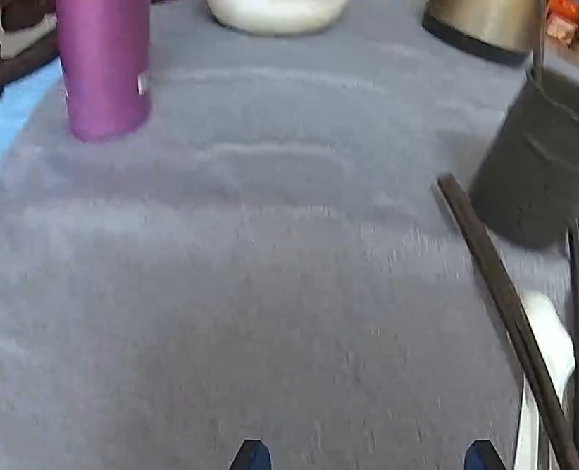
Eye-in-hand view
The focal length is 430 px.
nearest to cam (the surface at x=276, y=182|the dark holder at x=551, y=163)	dark holder at x=551, y=163
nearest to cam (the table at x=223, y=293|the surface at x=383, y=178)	table at x=223, y=293
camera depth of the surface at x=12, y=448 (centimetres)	14.7
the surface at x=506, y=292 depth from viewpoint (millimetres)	218
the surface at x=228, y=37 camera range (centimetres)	42.8
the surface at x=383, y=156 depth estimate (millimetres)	302
